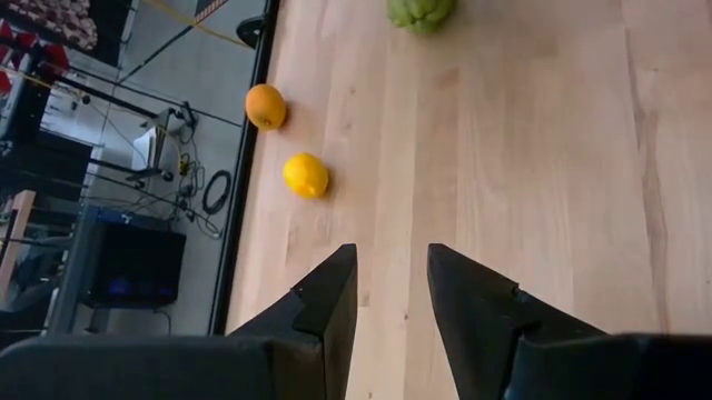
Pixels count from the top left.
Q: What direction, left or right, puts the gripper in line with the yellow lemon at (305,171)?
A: left
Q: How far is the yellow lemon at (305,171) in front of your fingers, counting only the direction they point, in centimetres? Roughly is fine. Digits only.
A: 32
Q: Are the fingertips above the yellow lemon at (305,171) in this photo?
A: no
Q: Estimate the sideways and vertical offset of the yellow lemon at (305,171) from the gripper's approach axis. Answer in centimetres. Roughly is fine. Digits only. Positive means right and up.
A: [-7, -5]
